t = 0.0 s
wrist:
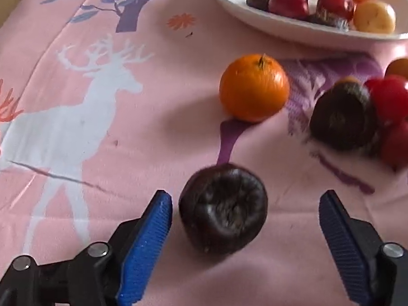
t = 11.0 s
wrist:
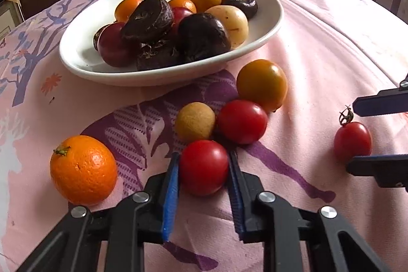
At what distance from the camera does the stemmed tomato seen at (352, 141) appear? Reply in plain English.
From where the picture was taken, the stemmed tomato seen at (352, 141) is about 0.104 m away.
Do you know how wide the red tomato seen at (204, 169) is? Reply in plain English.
The real width of the red tomato seen at (204, 169) is roughly 0.025 m.
